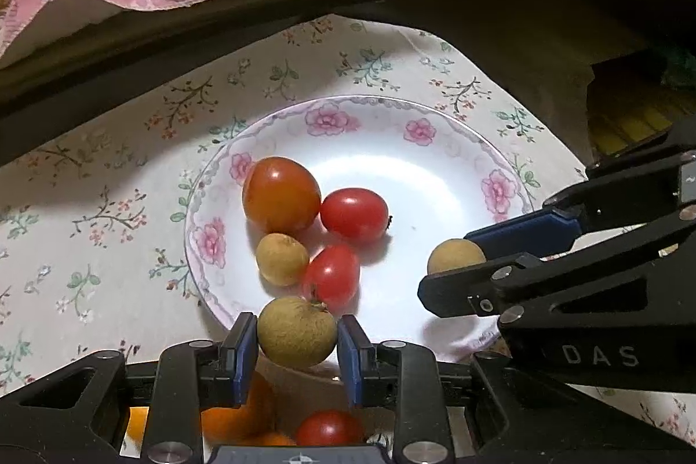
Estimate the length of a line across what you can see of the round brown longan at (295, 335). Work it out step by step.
True size ≈ 2.5 cm
Edges: (289, 367), (304, 298)
Size in the image = √((304 − 289)² + (367 − 298)²) = 71 px
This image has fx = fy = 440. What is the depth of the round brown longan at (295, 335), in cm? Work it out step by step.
Depth = focal length × true size ÷ size in the image = 440 × 2.5 ÷ 71 = 15.5 cm
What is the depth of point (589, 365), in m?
0.076
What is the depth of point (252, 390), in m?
0.168
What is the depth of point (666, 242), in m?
0.076
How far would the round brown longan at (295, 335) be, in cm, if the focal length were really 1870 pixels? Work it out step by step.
Depth = focal length × true size ÷ size in the image = 1870 × 2.5 ÷ 71 = 65.8 cm
